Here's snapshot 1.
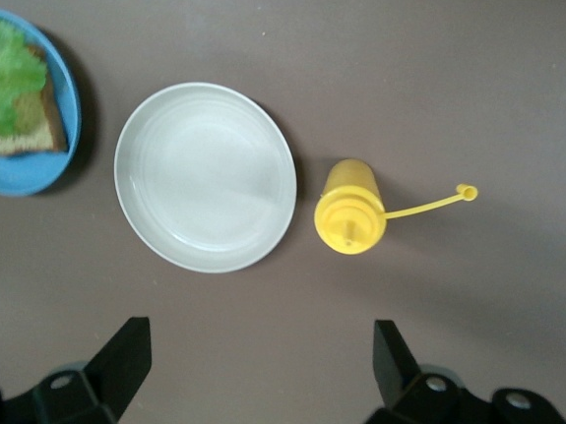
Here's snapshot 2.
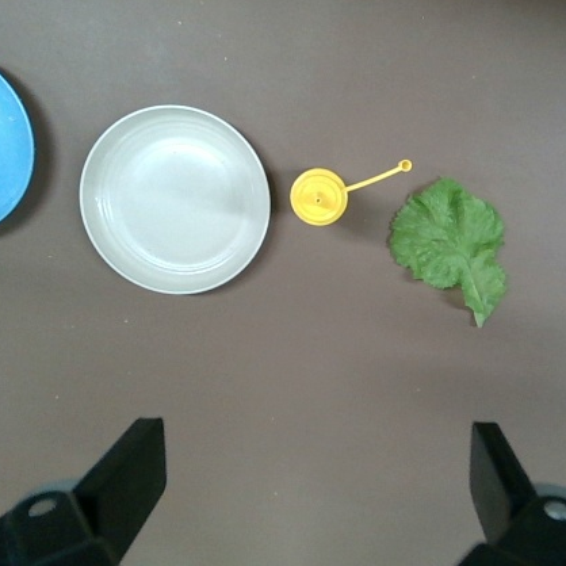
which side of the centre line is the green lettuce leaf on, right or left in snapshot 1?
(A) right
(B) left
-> B
